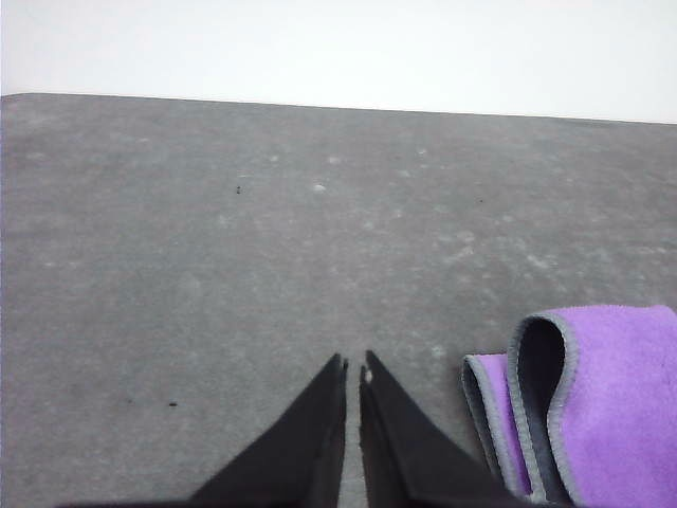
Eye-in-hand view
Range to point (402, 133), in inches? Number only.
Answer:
25.1
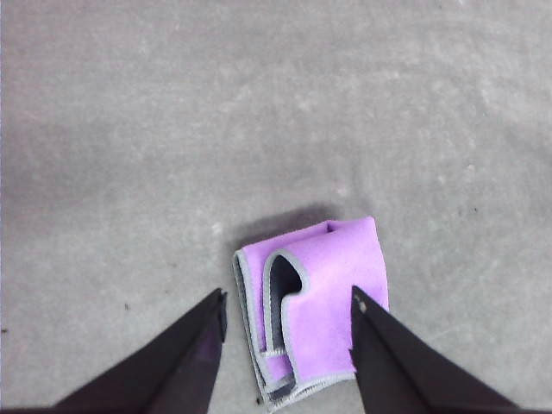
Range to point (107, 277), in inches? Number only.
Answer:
11.1
